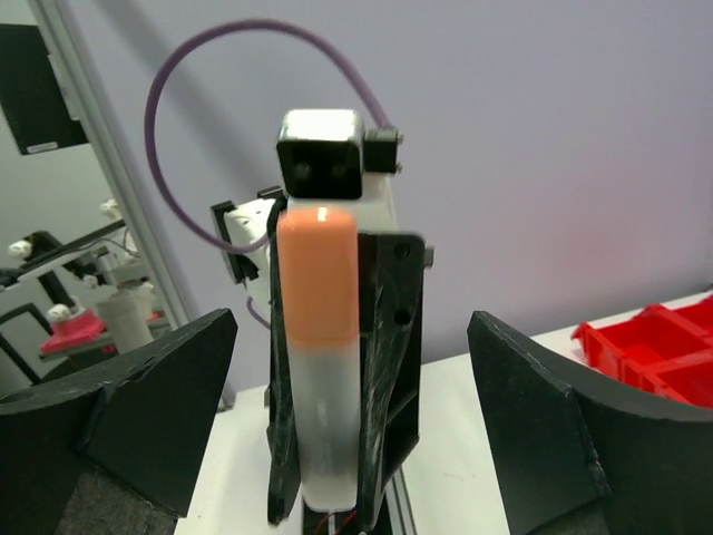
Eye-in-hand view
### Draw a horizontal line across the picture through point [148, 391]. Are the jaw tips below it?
No.

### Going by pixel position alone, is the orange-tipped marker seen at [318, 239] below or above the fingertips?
In the image, the orange-tipped marker seen at [318, 239] is above the fingertips.

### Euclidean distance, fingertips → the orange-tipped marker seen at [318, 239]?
0.035 metres from the fingertips.

